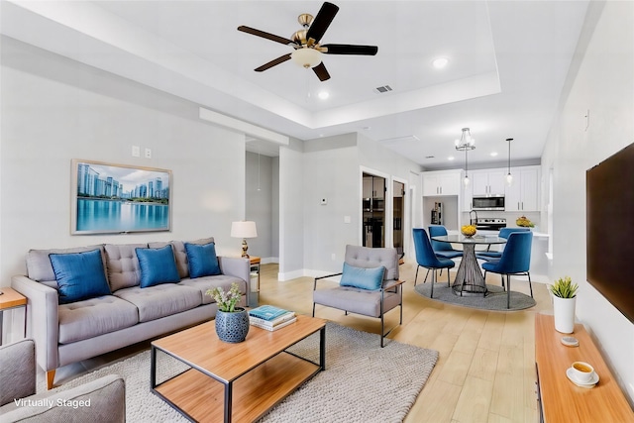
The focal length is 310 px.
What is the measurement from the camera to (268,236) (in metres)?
7.52

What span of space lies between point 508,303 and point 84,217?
4.85 metres

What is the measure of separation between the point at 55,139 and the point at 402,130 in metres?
4.58

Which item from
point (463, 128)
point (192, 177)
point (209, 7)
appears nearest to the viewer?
point (209, 7)

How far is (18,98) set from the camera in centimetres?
263

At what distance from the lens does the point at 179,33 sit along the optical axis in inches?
116

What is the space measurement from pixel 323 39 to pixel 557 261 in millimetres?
3688

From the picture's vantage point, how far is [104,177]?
3.15 metres

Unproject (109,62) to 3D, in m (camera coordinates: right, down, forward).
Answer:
(-2.01, -1.44, 3.01)

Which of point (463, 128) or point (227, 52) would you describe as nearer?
point (227, 52)

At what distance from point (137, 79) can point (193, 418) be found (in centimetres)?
330

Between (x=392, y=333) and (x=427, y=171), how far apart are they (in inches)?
262

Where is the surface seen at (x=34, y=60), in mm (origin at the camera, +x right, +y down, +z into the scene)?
(-2478, -1319, 2713)

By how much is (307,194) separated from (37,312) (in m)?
4.31

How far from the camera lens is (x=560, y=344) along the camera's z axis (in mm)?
1774

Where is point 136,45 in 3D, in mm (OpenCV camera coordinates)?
(-1681, -1547, 2879)

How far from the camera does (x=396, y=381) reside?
87.7 inches

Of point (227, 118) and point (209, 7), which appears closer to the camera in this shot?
point (209, 7)

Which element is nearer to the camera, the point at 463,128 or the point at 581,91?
the point at 581,91

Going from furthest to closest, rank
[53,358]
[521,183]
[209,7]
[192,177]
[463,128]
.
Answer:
[521,183] > [463,128] > [192,177] > [209,7] > [53,358]

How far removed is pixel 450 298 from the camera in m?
4.31

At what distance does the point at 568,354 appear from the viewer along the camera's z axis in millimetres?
1655

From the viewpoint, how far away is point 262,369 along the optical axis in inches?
93.7
